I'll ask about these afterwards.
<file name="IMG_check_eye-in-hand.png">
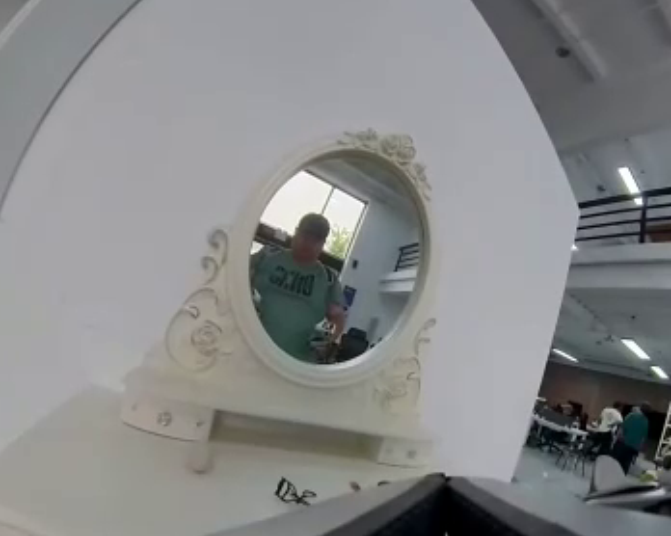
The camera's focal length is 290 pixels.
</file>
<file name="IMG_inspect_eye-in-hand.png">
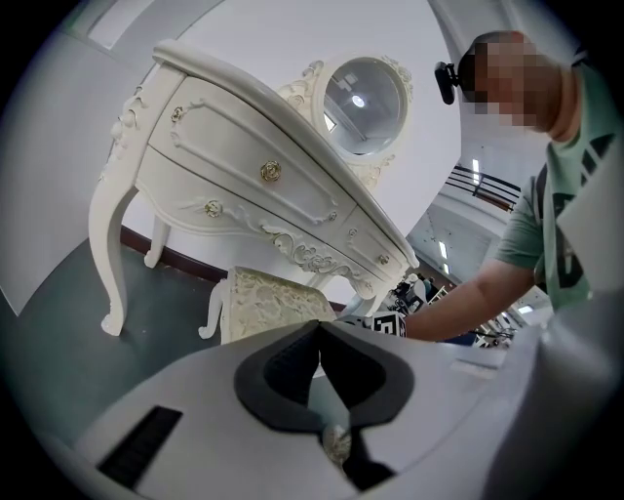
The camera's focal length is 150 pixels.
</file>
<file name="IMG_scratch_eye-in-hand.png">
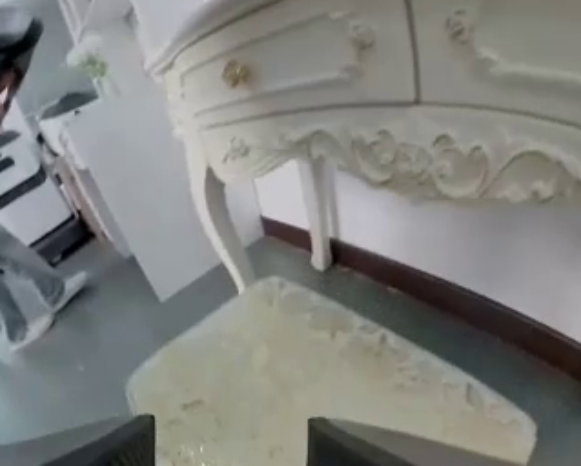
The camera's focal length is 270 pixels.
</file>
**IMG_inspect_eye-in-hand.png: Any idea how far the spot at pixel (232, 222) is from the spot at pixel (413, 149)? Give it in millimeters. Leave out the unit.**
1111

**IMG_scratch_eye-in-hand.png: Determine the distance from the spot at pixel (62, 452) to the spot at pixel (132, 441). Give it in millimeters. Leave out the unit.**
22

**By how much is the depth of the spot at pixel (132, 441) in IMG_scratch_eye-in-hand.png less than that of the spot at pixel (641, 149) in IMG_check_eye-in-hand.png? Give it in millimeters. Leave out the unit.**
3102

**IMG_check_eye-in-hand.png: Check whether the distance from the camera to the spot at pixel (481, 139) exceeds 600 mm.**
yes

